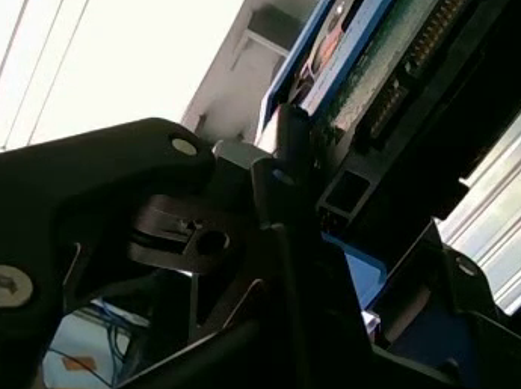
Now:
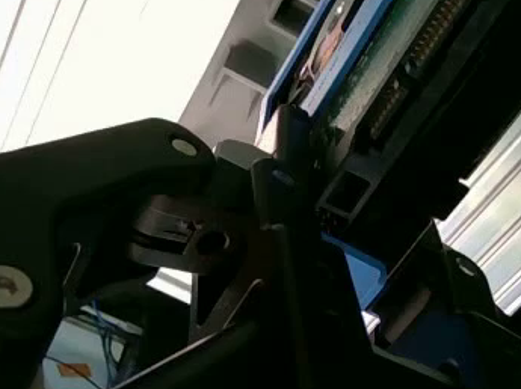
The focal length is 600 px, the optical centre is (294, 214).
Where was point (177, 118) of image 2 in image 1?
[196, 87]
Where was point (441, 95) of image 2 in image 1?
moved
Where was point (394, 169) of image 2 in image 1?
moved
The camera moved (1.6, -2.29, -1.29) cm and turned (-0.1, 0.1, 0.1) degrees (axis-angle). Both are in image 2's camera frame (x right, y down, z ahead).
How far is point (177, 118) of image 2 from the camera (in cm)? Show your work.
In image 1: (196, 87)
Lens distortion: small
Without the rotation = (196, 87) rotated by (0.1, -0.1, -0.1) degrees = (195, 86)
Shift in y = 86 - 118 = -32 px
Pixels from centre = 86 - 214 = -128 px
Depth = (focal length × move down - pixels from centre × move ahead) / shift = (600 × (-2.29) - (-128) × (-1.29)) / (-32) = (-1374 - 165.12) / (-32) = -1539.12 / (-32) = 48.1 cm
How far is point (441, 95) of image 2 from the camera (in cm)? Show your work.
In image 1: it moved, so can't triangulate
Depth by eye ≈ 11.2 cm
